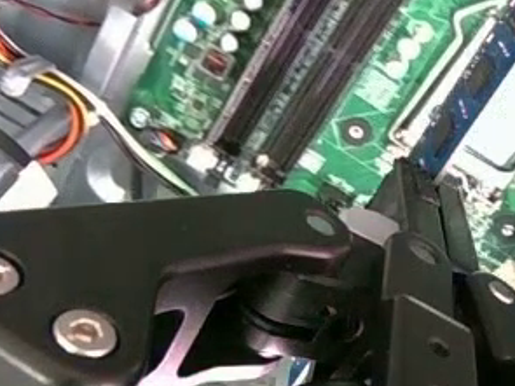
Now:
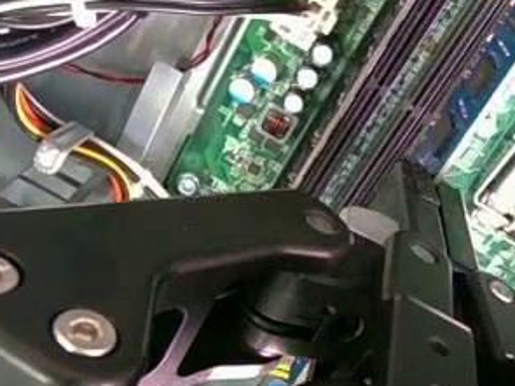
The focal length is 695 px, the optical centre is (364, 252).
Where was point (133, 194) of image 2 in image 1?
[90, 125]
